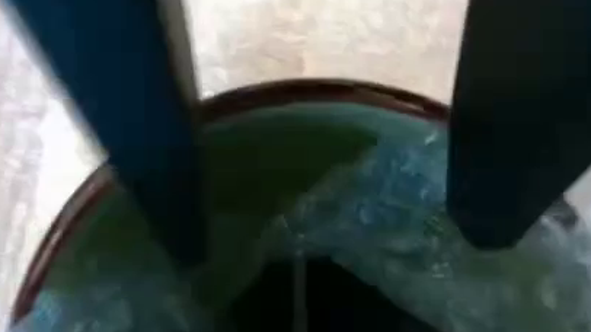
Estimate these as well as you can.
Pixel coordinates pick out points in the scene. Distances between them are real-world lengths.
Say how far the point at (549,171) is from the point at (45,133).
Around 0.161 meters.
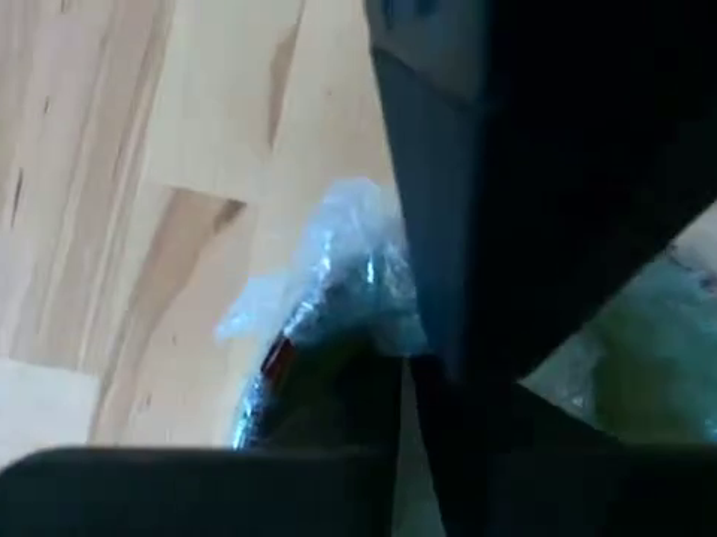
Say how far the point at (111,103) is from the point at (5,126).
Around 0.037 meters.
